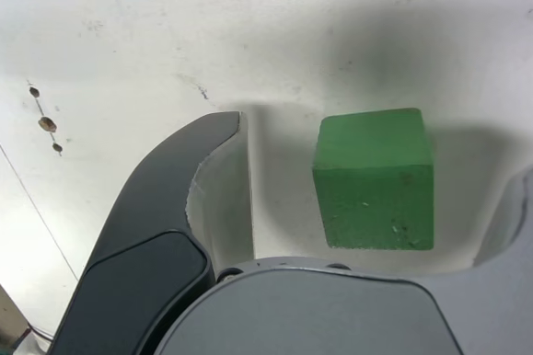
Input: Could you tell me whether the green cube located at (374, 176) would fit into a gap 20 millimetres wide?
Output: Nope.
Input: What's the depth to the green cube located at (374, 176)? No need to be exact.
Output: 12 centimetres.
